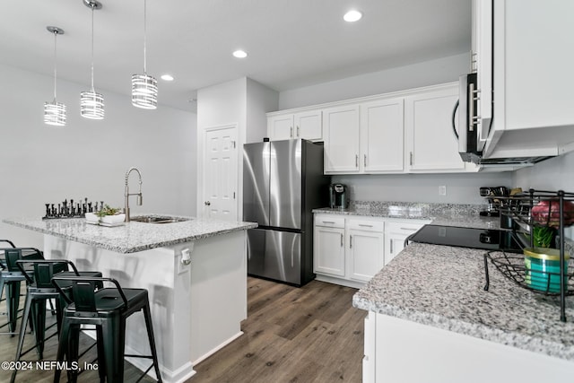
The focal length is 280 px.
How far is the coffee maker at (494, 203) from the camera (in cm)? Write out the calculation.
Edges: (479, 193), (510, 193)
Physical size: about 31.0 cm
Size in pixels = 510 - 479 = 31 px
Depth = focal length * physical size / size in pixels = 280 * 31.0 / 31 = 280.0 cm
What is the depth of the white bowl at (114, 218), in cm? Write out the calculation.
Edges: (100, 221), (125, 218)
Physical size: about 20.3 cm
Size in pixels = sqrt((125 - 100)^2 + (221 - 218)^2) = 25 px
Depth = focal length * physical size / size in pixels = 280 * 20.3 / 25 = 227.4 cm
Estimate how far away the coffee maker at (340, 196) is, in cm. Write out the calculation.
Edges: (339, 183), (339, 209)
Physical size: about 35.8 cm
Size in pixels = 209 - 183 = 26 px
Depth = focal length * physical size / size in pixels = 280 * 35.8 / 26 = 385.5 cm
